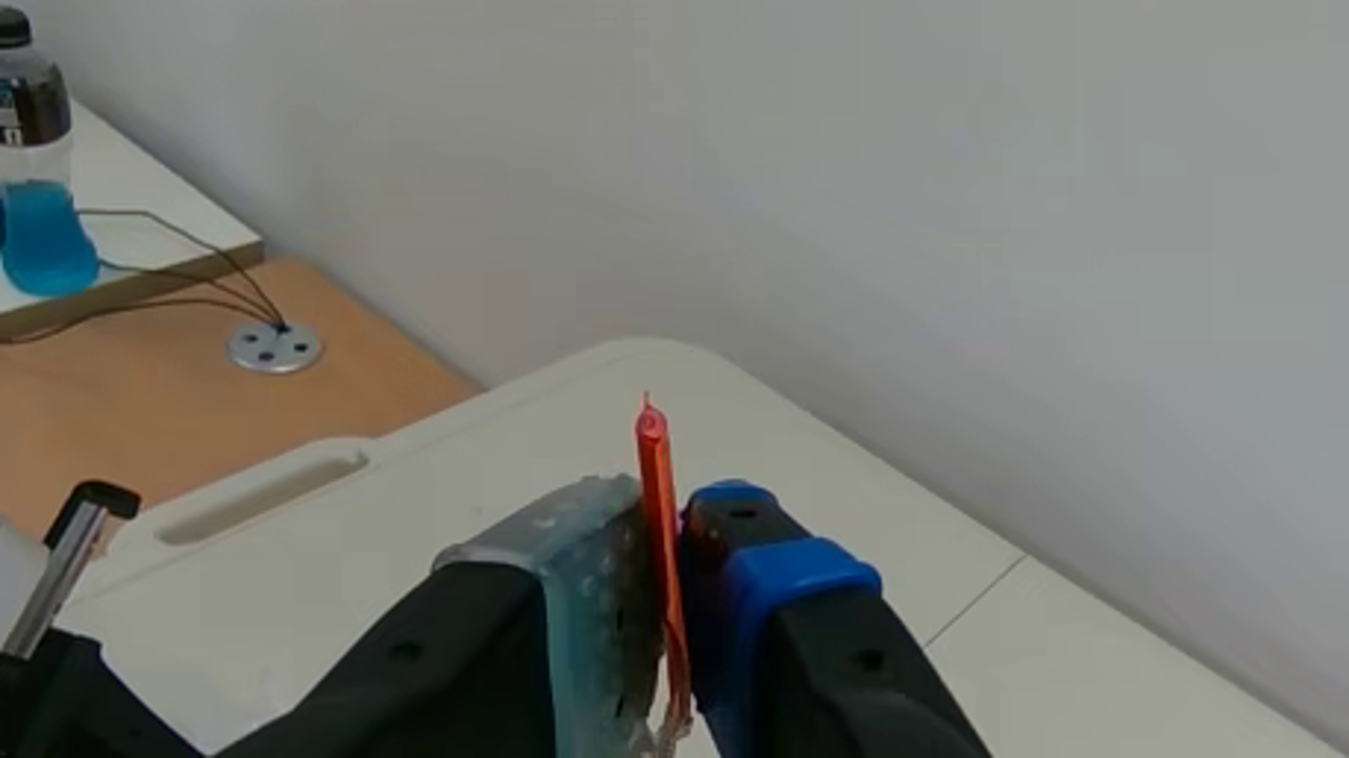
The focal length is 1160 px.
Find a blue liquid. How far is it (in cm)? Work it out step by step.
Position in the image: (48, 257)
Endpoints: (48, 182), (52, 293)
Apparent size = √((52 − 48)² + (293 − 182)²) = 111 px
Actual size ≈ 9.1 cm
Depth = focal length × actual size / apparent size = 1160 × 9.1 / 111 = 95.1 cm
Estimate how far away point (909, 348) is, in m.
0.71
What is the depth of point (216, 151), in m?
1.09
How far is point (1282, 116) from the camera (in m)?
0.52
